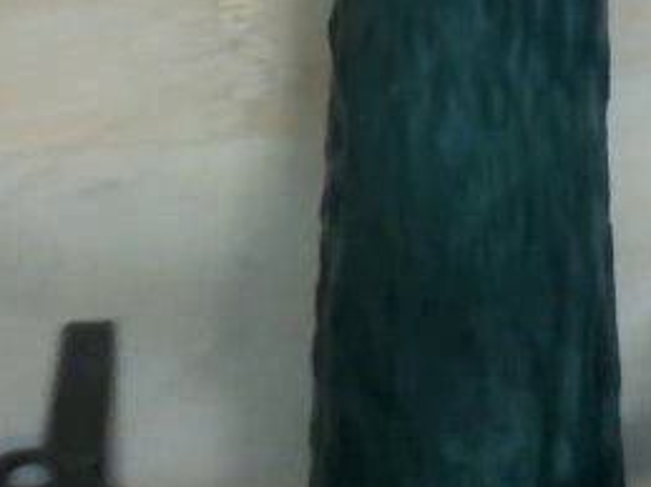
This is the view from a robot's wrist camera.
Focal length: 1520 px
From where this photo was taken, how far away is the spot at (3,302)? Give it in m. Return JSON.
=> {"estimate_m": 0.213}
What's the spatial distance between the spot at (418,106) and the spot at (443,460)? Give it in m. Return JSON.
=> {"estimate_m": 0.040}
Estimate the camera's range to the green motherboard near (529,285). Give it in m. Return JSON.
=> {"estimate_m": null}
Give the pixel coordinates of a cucumber. Return JSON.
=> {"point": [471, 94]}
